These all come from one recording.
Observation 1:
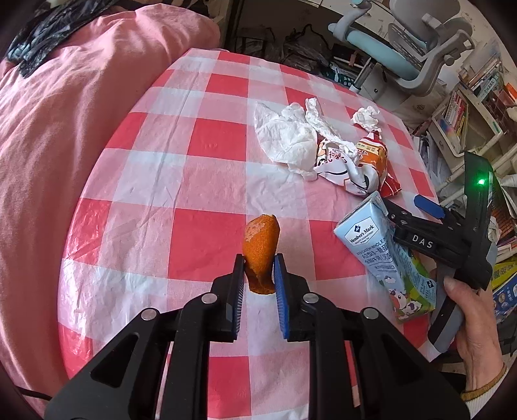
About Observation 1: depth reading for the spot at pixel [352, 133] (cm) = 25.4
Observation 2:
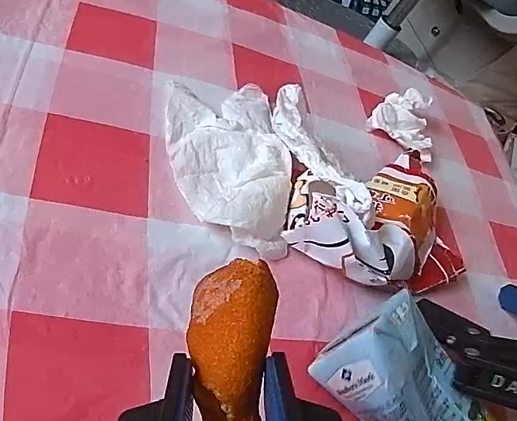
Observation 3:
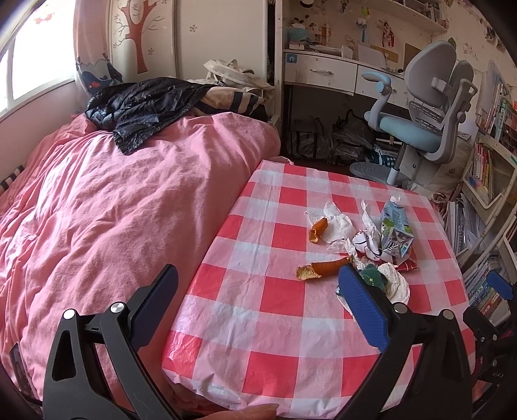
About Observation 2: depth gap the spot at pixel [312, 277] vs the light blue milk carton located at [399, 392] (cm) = 7.3
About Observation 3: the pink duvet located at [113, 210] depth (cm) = 27.6
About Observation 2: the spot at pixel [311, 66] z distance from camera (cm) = 36.5
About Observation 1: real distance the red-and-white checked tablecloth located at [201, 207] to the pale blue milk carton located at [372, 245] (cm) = 13.6
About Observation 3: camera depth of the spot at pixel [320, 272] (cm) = 25.5
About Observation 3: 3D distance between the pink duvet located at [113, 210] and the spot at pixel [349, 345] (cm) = 40.6
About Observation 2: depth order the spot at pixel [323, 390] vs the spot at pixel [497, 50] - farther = spot at pixel [497, 50]
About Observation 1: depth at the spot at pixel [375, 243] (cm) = 12.9
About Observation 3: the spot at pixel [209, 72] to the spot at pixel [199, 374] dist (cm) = 115.5
